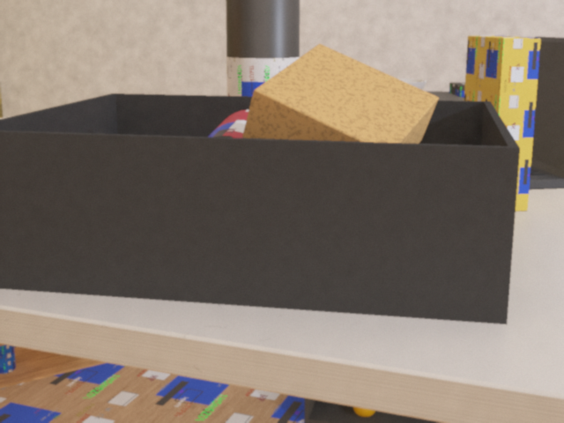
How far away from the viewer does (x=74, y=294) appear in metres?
0.592

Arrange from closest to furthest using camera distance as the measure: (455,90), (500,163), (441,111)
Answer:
(500,163) → (441,111) → (455,90)

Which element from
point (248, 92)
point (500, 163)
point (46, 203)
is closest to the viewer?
point (500, 163)

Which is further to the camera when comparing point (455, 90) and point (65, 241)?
point (455, 90)

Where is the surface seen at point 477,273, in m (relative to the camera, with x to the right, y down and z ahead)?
(0.131, 0.042, 0.532)

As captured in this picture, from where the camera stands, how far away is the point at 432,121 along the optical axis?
2.635 ft

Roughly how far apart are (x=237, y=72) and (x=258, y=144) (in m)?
0.410

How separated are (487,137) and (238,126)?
0.223 m

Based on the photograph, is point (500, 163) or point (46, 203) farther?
point (46, 203)

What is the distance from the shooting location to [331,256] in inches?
21.60

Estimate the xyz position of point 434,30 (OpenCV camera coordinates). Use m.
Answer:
(0.748, -0.886, 3.895)

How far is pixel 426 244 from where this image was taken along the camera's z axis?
53.4cm

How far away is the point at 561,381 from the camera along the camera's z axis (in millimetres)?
453

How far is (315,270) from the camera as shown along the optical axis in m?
0.553

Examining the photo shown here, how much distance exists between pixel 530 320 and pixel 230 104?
414 millimetres

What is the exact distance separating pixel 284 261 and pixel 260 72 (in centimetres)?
41.4

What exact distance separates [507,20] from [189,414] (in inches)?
100.30

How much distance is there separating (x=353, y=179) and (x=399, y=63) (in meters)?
3.547

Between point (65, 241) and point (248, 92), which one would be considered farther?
point (248, 92)

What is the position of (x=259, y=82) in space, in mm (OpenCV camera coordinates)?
(-26, -150, 923)

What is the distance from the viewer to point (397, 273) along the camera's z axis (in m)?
0.543

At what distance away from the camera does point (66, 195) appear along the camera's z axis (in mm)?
575

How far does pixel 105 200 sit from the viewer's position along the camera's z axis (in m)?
0.571
